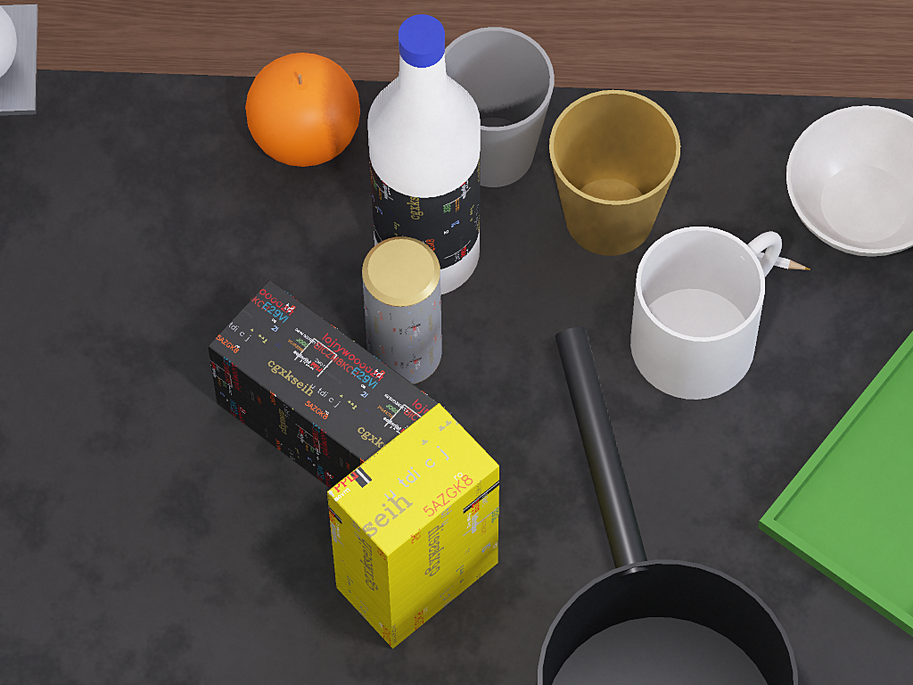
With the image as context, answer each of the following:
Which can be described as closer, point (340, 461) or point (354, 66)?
point (340, 461)

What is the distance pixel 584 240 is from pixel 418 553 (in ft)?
1.089

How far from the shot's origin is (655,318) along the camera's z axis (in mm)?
2314

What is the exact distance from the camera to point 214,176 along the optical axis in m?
2.471

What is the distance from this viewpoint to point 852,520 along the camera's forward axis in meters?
2.347

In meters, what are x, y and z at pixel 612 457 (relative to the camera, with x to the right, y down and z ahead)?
(0.104, 0.077, 2.255)

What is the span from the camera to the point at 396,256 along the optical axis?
2291 mm

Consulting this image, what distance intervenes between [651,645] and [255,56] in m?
1.325

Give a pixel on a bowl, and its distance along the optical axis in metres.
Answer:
(856, 180), 2.463 metres

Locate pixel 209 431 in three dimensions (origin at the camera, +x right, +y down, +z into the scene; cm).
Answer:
(-17.4, 6.3, 238.2)

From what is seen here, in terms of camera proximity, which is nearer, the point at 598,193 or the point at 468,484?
the point at 468,484

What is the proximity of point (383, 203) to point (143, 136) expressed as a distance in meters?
0.246

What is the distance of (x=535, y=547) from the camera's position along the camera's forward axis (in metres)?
2.343

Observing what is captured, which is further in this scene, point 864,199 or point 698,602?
point 864,199

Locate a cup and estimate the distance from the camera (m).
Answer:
(504, 96), 2.464 m

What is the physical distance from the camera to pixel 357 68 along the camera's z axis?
3.478 m

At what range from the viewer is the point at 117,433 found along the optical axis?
2.381 metres

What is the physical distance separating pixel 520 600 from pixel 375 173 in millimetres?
310

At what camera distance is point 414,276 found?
7.494 ft
